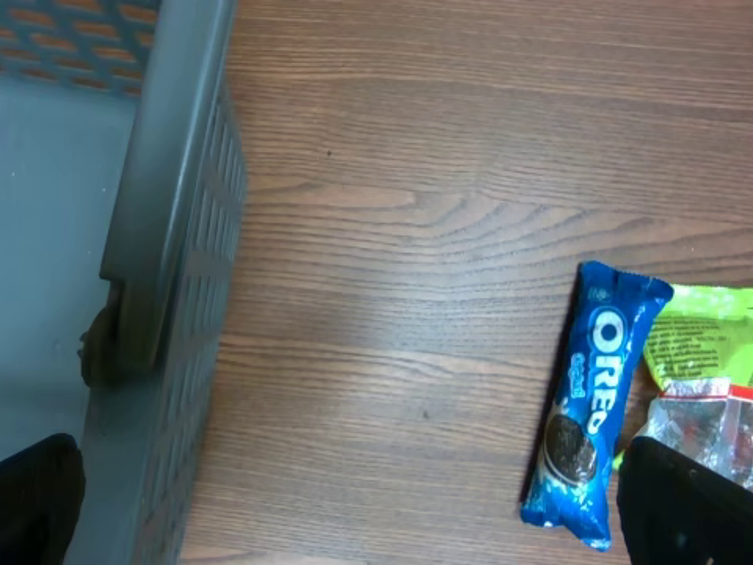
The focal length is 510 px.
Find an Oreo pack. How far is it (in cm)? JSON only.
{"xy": [622, 297], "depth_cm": 36.4}
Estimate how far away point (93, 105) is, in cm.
38.4
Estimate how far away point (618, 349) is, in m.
0.357
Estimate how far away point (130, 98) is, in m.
0.380
